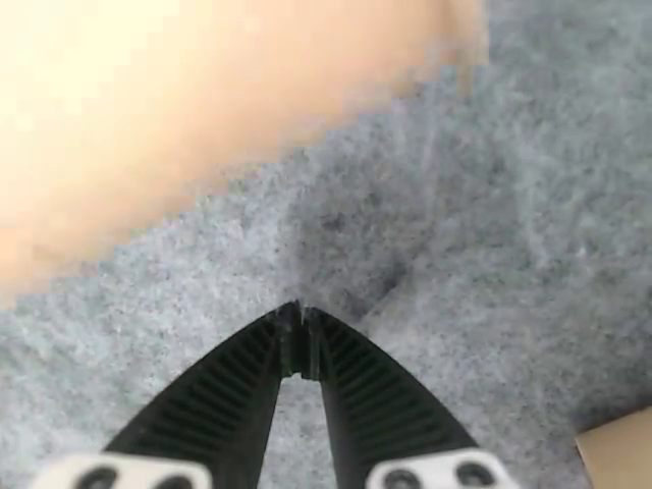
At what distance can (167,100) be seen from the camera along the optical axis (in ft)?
0.342

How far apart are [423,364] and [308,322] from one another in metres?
0.036

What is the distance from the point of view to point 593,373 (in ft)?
0.432

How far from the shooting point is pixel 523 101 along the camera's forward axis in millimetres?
108

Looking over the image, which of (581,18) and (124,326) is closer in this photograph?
(581,18)

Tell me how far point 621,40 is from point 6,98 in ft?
0.459

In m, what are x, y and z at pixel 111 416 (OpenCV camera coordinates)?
(-0.066, 0.050, 0.135)

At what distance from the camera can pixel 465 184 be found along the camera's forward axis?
0.375 feet

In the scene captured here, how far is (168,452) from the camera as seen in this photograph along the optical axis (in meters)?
0.079

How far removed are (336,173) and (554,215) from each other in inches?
2.22

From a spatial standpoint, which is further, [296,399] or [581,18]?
[296,399]

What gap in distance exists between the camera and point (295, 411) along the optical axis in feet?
0.440

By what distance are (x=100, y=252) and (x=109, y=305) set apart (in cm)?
1.5

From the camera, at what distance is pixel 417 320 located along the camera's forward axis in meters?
0.125

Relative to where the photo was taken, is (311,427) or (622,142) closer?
(622,142)

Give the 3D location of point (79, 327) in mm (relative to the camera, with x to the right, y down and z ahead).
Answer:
(-70, 23, 126)

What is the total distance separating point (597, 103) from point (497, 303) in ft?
0.179

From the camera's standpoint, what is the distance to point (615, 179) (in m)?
0.114

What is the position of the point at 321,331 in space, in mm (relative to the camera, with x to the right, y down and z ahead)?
(-4, 22, 116)

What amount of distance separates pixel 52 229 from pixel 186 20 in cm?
6.3

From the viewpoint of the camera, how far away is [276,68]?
10.2cm
